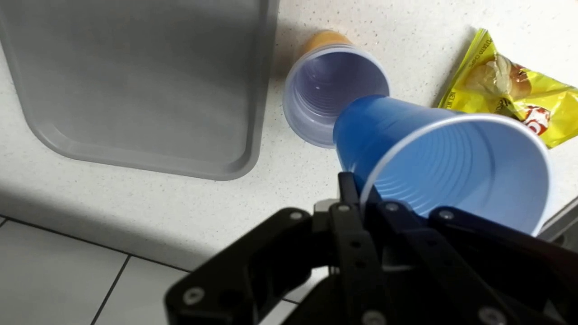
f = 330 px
Find out if the blue cup near <384, 122> is farther than 110 millimetres from the camera
Return a boolean.
true
From where this photo was taken, how far away is pixel <286, 25>, in millimeters? Roughly is fine. Just the number.
367
Work out how far pixel <66, 273> is from the camera's viewpoint. [millimeters] Roughly is fine. Just the number.
526
How much distance separates the camera from pixel <348, 310>, in millimeters? Roughly is fine. Just the number.
72
Tell me the distance from the viewpoint to pixel <312, 138>. [millimeters] Roughly is fine. Just the number.
305
